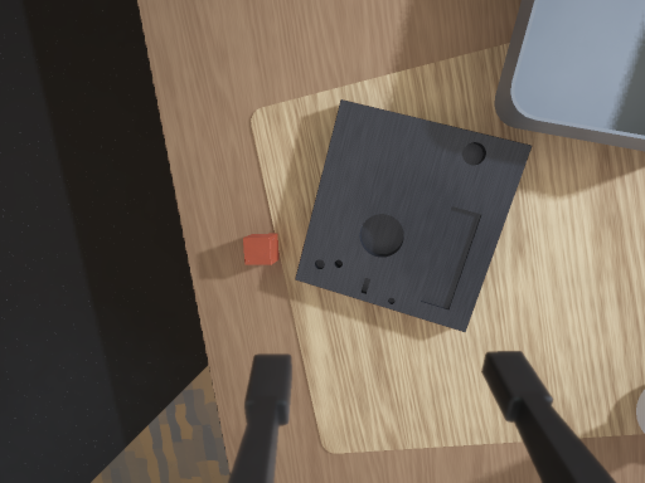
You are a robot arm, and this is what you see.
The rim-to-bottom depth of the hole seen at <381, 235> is 1.7 cm.
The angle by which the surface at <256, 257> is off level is 0 degrees.
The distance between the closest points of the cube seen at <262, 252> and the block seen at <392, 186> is 2.8 cm.
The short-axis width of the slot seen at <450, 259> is 3.0 cm.
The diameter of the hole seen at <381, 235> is 4.6 cm.
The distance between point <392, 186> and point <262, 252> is 15.6 cm.
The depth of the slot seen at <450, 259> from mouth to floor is 0.4 cm.
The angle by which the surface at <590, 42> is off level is 0 degrees.
